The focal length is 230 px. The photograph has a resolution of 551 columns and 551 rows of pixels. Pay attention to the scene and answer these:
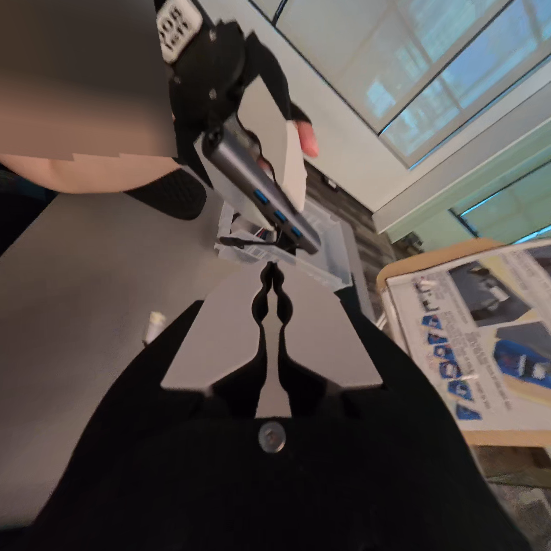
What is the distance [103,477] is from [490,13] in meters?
3.580

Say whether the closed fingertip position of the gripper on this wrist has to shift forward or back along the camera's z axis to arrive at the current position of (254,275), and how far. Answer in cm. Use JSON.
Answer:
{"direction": "back", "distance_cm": 3.3}

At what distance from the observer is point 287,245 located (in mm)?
550

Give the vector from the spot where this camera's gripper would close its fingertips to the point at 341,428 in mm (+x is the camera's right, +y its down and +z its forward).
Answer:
(16, 41, -94)

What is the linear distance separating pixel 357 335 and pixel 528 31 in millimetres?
3765

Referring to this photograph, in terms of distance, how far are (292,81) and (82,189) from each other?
9.011 feet

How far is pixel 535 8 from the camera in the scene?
1983 mm

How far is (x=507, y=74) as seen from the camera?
233.6 cm

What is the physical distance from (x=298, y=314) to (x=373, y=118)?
332.4 cm

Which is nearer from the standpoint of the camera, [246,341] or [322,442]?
[322,442]

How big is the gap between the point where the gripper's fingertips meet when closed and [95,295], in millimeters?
286

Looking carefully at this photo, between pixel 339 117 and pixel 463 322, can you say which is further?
pixel 339 117

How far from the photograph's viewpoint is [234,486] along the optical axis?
43mm

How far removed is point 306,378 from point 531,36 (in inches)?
150.32

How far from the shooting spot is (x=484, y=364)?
364 mm

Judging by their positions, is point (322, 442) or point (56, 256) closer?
point (322, 442)

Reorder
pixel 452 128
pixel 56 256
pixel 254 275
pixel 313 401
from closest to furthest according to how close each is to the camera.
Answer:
pixel 313 401
pixel 254 275
pixel 56 256
pixel 452 128

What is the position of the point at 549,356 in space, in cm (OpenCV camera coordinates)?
(39.2, 11.5, 33.1)

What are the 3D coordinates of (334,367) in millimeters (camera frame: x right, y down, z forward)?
(18, 28, 69)

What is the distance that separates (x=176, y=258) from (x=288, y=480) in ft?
1.320

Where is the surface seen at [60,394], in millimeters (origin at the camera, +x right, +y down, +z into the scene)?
(-226, 125, 243)

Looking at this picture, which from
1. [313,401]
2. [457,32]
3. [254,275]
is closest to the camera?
[313,401]

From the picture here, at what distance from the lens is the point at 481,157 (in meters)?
2.609

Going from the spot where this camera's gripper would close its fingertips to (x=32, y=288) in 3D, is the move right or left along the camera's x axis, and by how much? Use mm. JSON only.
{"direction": "left", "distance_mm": 283}

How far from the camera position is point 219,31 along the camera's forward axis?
16.3 centimetres

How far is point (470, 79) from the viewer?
2369 mm

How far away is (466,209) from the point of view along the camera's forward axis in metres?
3.666
